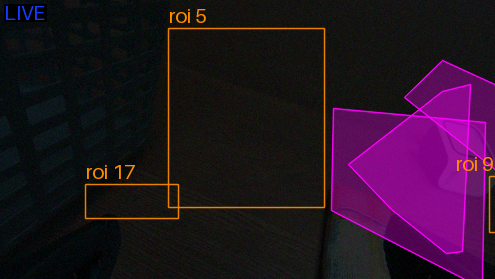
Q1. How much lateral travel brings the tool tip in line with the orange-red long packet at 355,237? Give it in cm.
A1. 11.7 to the right

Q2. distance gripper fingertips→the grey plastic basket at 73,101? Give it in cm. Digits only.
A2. 16.5

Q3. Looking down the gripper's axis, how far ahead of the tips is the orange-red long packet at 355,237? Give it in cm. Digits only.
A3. 12.6

